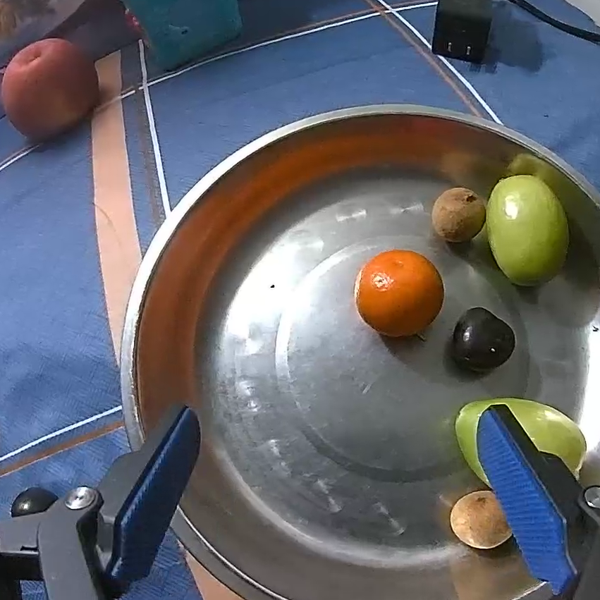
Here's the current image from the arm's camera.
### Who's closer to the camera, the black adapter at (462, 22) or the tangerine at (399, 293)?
tangerine

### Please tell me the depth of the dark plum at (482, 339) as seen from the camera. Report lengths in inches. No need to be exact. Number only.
7

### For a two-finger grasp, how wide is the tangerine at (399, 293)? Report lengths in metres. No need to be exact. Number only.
0.04

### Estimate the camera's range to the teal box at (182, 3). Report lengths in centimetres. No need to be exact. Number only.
24

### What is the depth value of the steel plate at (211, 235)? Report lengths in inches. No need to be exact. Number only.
8

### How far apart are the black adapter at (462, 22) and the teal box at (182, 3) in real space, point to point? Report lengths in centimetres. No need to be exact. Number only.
19

